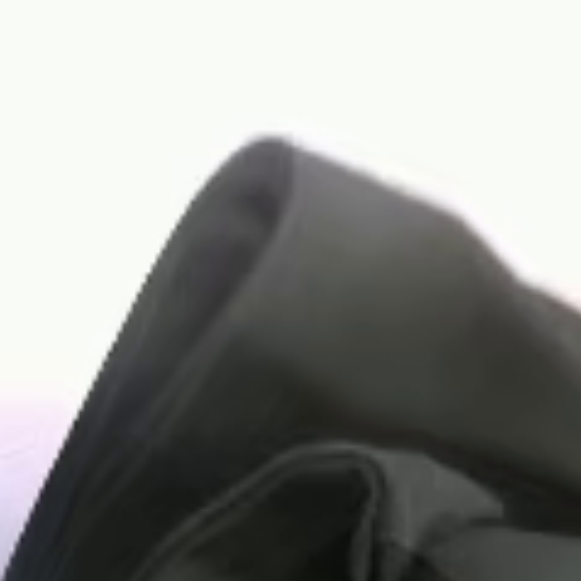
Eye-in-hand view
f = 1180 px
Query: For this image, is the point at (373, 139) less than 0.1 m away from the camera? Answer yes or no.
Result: no
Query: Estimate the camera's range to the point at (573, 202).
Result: roughly 0.246 m
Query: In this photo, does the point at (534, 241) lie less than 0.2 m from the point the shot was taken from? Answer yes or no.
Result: no
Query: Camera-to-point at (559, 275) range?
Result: roughly 0.249 m
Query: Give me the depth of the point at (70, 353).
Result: roughly 0.218 m
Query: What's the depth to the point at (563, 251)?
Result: roughly 0.248 m
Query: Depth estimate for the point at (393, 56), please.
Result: roughly 0.226 m
